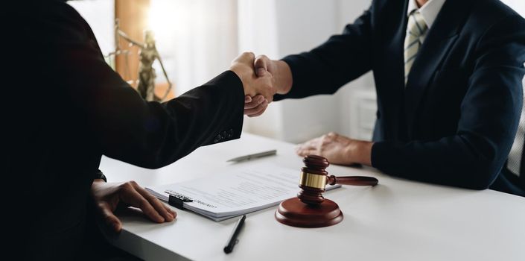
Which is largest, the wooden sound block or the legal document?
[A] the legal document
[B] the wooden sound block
A
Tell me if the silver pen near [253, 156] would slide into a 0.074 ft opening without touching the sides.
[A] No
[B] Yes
B
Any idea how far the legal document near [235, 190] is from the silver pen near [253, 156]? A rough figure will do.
1 ft.
